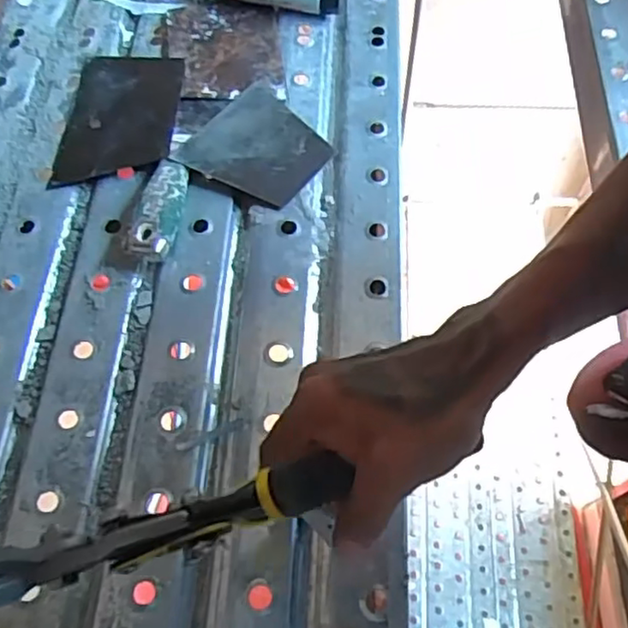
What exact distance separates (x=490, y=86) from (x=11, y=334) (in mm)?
1590

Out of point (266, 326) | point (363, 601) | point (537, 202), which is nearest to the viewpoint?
point (363, 601)

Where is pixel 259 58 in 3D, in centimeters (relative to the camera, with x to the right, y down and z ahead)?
(-4.9, -22.9, 57.6)

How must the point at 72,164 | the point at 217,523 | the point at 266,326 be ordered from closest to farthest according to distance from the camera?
the point at 217,523, the point at 266,326, the point at 72,164

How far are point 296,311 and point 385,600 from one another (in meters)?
0.197

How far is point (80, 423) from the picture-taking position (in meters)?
0.428

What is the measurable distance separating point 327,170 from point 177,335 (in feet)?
0.604

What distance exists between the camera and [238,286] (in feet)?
1.565

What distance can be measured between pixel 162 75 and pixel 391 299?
29.2cm

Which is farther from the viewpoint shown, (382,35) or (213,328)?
(382,35)

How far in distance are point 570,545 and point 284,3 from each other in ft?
4.946

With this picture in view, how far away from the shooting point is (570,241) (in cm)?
31.2

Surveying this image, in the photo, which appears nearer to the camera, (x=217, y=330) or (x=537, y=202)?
(x=217, y=330)

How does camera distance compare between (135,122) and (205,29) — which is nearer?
(135,122)

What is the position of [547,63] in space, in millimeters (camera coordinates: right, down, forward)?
(624, -670, 1717)

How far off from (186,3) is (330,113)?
0.195 m

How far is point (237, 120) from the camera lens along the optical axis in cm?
53.4

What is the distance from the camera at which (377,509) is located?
27.4cm

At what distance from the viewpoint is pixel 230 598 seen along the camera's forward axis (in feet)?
1.219

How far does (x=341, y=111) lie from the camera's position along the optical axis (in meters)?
0.562

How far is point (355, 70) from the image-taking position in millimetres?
573

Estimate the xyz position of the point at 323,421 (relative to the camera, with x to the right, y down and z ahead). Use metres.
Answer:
(0.004, 0.047, 0.282)

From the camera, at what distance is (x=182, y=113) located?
544 millimetres
